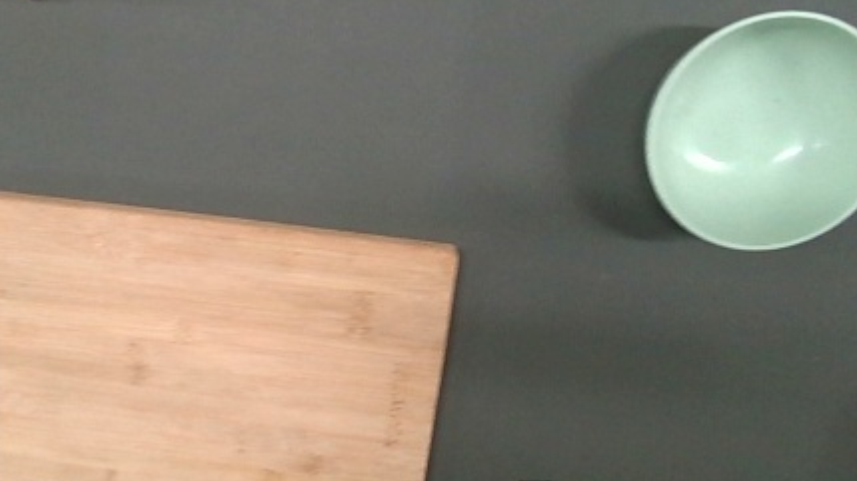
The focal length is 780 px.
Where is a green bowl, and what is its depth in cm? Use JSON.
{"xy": [772, 124], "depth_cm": 46.4}
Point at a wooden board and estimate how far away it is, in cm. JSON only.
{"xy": [200, 368], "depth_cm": 54.7}
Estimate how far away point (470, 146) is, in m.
0.496
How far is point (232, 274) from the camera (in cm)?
52.3
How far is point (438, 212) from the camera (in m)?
0.511
